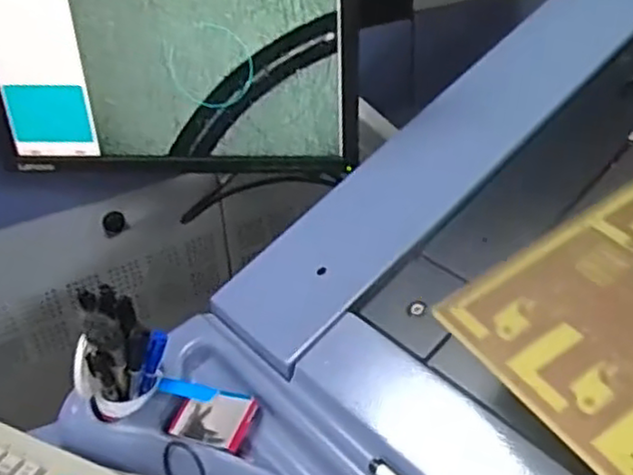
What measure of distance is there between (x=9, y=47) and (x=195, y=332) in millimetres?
346

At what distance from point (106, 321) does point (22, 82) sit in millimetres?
347

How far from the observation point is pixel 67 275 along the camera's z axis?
3.521 ft

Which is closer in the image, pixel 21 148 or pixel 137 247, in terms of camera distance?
pixel 21 148

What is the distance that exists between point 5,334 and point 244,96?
56.8 centimetres

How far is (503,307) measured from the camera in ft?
1.466

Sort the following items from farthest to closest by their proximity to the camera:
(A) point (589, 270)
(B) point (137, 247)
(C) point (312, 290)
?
1. (B) point (137, 247)
2. (C) point (312, 290)
3. (A) point (589, 270)

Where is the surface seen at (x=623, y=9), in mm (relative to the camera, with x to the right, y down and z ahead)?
(334, -248, 722)

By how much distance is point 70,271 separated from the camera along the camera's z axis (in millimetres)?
1073

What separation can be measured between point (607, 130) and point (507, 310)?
0.832ft

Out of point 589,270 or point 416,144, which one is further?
point 416,144

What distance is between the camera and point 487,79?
73.6 centimetres

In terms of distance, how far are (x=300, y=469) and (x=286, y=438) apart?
0.032 meters

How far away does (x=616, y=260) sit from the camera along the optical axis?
445 millimetres

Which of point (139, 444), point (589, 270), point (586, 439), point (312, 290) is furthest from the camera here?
point (312, 290)

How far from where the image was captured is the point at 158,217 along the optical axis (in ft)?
3.605

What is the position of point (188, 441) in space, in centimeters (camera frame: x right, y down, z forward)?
(-9.6, 15.7, 57.0)

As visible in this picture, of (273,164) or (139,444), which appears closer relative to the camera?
(139,444)

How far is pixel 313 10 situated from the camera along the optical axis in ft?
2.215

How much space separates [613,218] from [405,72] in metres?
0.713

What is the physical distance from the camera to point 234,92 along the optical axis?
733 millimetres

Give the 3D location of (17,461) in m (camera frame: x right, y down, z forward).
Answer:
(-0.224, 0.170, 0.577)

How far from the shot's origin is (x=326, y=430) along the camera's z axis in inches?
20.97
